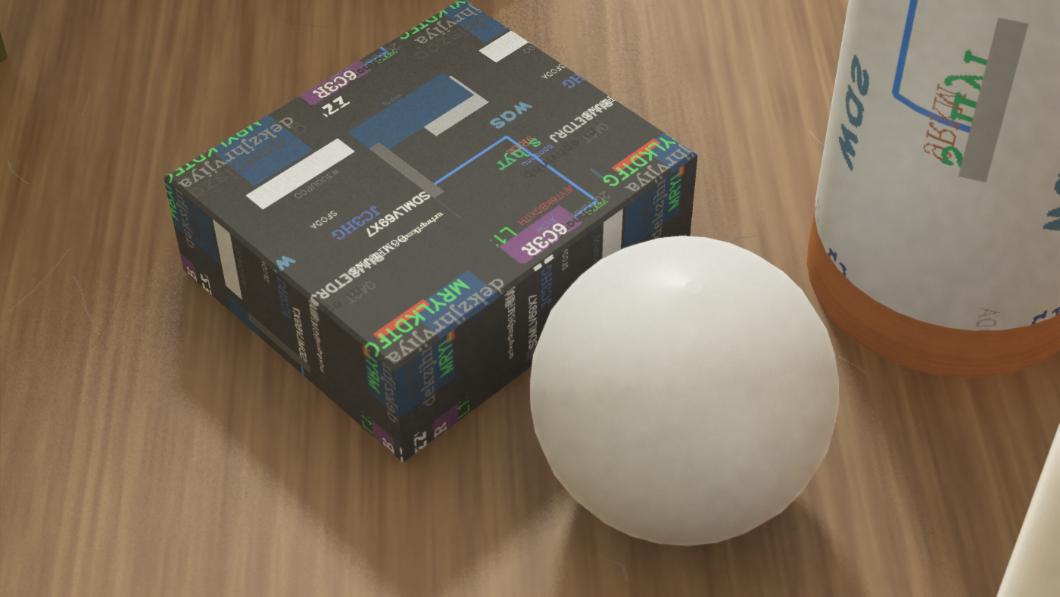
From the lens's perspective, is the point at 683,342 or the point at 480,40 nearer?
the point at 683,342

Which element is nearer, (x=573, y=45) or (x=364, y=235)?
(x=364, y=235)

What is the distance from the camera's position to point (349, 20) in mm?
440

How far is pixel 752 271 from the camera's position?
12.17 inches

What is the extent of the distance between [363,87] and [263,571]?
0.109 metres

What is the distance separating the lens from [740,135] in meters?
0.411

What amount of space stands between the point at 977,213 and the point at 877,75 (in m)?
0.032

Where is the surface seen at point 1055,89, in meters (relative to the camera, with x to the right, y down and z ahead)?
(0.091, -0.036, 0.303)

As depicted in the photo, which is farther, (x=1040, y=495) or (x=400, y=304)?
(x=400, y=304)

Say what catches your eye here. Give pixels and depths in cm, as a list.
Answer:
- ball [684, 390]: 29.5 cm

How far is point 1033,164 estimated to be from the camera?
1.039 ft

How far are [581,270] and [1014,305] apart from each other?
86mm

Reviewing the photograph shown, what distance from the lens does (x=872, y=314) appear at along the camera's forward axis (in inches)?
14.16

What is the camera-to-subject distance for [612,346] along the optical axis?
30.1 centimetres

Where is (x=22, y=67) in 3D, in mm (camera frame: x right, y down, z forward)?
(-124, -56, 428)

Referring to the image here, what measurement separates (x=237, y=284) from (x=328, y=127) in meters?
0.038

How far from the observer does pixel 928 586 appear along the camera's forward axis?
0.329 meters

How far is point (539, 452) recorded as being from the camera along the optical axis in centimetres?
35.0
